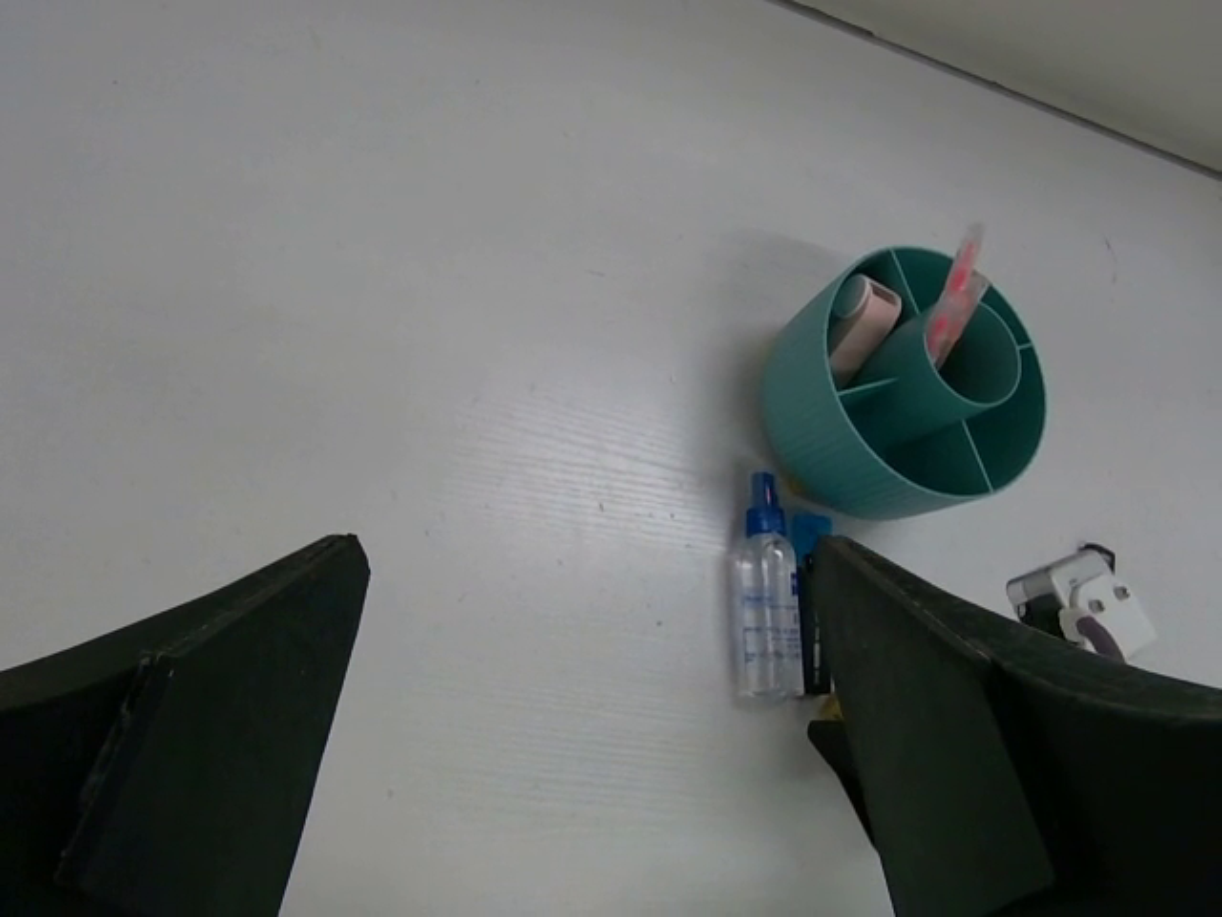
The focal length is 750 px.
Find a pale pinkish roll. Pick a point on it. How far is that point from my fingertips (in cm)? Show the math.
Where the fingertips would meet: pixel (587, 551), depth ≈ 14.9 cm
Pale pinkish roll: pixel (858, 321), depth ≈ 40.1 cm
Forward = object depth - fingertip depth = 40.1 - 14.9 = 25.2 cm
Right of the fingertips ≈ 13.6 cm
Down from the fingertips ≈ -9.6 cm
Total distance = sqrt(forward^2 + right^2 + down^2) = sqrt(25.2^2 + 13.6^2 + (-9.6)^2) = 30.2 cm
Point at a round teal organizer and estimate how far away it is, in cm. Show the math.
Location: (812, 409)
Edge pixels: (763, 419), (1034, 345)
Size in the image = sqrt((1034 - 763)^2 + (419 - 345)^2) = 281 px
Physical size ≈ 16.1 cm
Distance = focal length * physical size / size in the image = 750 * 16.1 / 281 = 43.0 cm
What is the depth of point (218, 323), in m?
0.383
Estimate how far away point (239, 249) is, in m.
0.396
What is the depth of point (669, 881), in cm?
38.3
